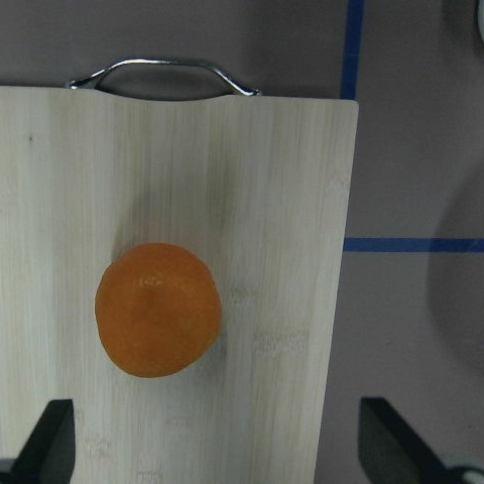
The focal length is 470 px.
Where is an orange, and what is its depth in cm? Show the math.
Pixel: (156, 297)
Endpoints: (136, 247), (177, 371)
Size in pixels = sqrt((177 - 136)^2 + (371 - 247)^2) = 131 px
Real size ≈ 6.8 cm
Distance from the camera = focal length * real size / size in pixels = 470 * 6.8 / 131 = 24.4 cm
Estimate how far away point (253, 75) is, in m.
0.27
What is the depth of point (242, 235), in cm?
28.5
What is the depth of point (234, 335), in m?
0.30
